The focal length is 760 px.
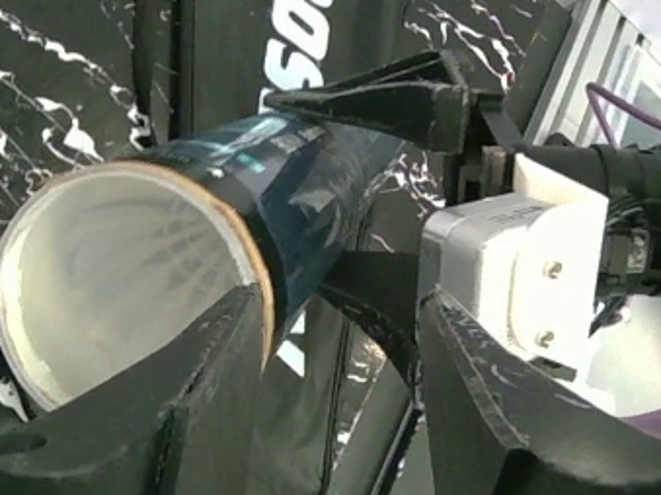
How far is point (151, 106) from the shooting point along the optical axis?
1.664 feet

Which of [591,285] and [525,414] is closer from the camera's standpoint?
[525,414]

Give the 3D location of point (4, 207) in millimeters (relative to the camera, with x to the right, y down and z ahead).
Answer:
(-190, -24, 446)

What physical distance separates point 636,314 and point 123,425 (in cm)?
68.4

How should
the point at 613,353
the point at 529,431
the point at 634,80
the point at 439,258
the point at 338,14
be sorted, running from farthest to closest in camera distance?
the point at 634,80, the point at 613,353, the point at 338,14, the point at 439,258, the point at 529,431

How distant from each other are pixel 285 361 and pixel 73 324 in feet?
1.05

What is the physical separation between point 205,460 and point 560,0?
0.84m

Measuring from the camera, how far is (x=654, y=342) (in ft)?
2.27

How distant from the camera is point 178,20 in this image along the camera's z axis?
1.757 ft

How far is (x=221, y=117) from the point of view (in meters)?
0.53

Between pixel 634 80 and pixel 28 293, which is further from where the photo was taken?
pixel 634 80

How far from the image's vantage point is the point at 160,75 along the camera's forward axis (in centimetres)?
51.8

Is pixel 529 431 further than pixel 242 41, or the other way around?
pixel 242 41

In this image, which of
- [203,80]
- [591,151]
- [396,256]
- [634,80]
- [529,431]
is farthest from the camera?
[634,80]

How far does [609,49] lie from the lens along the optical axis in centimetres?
77.9

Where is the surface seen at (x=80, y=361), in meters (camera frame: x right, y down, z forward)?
(-0.060, 0.027, 0.186)

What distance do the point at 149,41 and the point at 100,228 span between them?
366 millimetres

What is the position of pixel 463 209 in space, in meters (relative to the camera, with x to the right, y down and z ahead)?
(0.037, -0.011, 0.213)

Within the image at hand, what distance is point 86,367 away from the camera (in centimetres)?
18.6

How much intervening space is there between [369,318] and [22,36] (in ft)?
1.04

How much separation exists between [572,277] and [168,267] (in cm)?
10.4

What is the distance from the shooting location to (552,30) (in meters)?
0.76

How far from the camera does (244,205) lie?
0.18 metres
